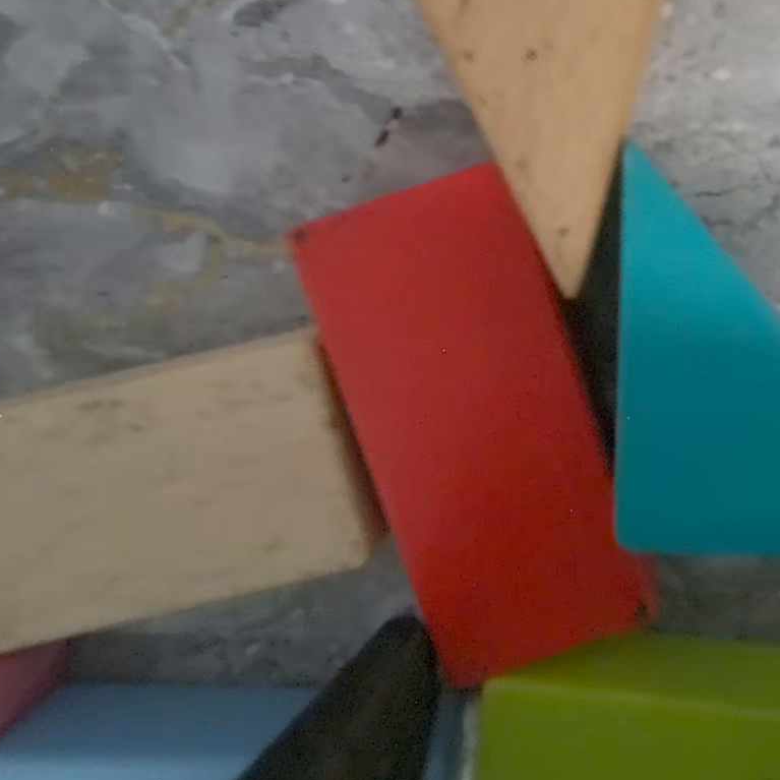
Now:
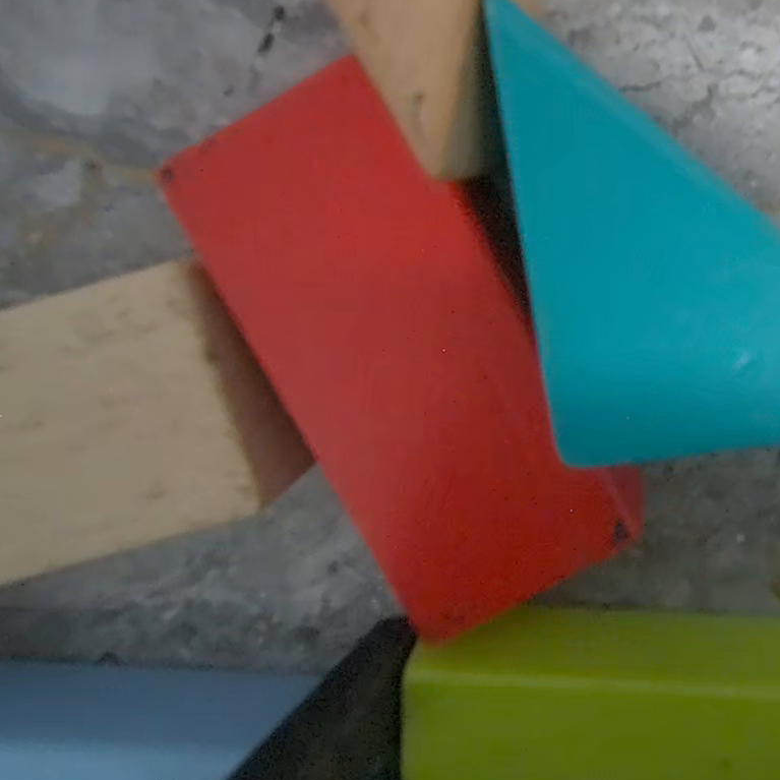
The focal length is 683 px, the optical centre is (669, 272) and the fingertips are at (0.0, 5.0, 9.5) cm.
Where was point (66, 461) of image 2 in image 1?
[194, 513]
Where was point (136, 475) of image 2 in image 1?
[257, 528]
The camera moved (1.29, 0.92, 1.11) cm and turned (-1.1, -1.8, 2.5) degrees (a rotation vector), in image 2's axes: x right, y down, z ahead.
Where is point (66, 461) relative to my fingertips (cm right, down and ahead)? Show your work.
In image 1: (194, 513)
Lens distortion: small
With the camera's turn undone = (194, 513) rotated by (1.1, 1.8, -2.5) degrees = (238, 513)
Parallax in x = 238 − 66 = 172 px
Pixels from centre = 238 − 669 = -431 px
Depth = (focal length × move right − pixels from centre × move ahead) / parallax = (683 × 1.29 − (-431) × 1.11) / 172 = (881.07 − (-478.41)) / 172 = 1359.48 / 172 = 7.9 cm
Right of the camera = (x − centre x) × depth / focal length = (66 − 669) × 7.9 / 683 = -7.0 cm
Down from the camera = (y − centre y) × depth / focal length = (461 − 272) × 7.9 / 683 = 2.2 cm
From the fingertips = (right, down, depth) − fingertips = (-7.0, 2.2, 7.9) − (0.0, 5.0, 9.5) = (-7.0, -2.8, -1.6) cm
Would the fingertips close on that exact spot? no
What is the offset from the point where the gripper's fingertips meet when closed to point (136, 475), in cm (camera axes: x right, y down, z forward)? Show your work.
In image 1: (257, 528)
Lens distortion: small
With the camera's turn undone = (257, 528) rotated by (1.1, 1.8, -2.5) degrees = (299, 526)
Parallax in x = 299 − 136 = 163 px
Pixels from centre = 299 − 669 = -370 px
Depth = (focal length × move right − pixels from centre × move ahead) / parallax = (683 × 1.29 − (-370) × 1.11) / 163 = (881.07 − (-410.7)) / 163 = 1291.77 / 163 = 7.9 cm
Right of the camera ≈ -6.2 cm
Down from the camera ≈ 2.2 cm
From the fingertips = (right, down, depth) − fingertips = (-6.2, 2.2, 7.9) − (0.0, 5.0, 9.5) = (-6.2, -2.8, -1.6) cm
Would the fingertips close on that exact spot? no
